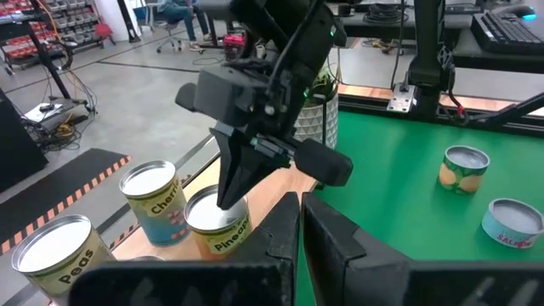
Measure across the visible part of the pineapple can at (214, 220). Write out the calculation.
Physical span ≈ 6.0 cm
Edges: (195, 232), (247, 201)
Apparent span = sqrt((247 - 195)^2 + (232 - 201)^2) = 61 px
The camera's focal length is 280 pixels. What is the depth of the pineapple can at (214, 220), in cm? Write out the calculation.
Distance = focal length * physical span / apparent span = 280 * 6.0 / 61 = 27.5 cm
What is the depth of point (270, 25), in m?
0.209
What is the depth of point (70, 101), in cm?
299.6
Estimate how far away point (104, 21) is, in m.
5.075
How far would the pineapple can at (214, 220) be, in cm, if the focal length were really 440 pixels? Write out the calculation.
Distance = focal length * physical span / apparent span = 440 * 6.0 / 61 = 43.3 cm
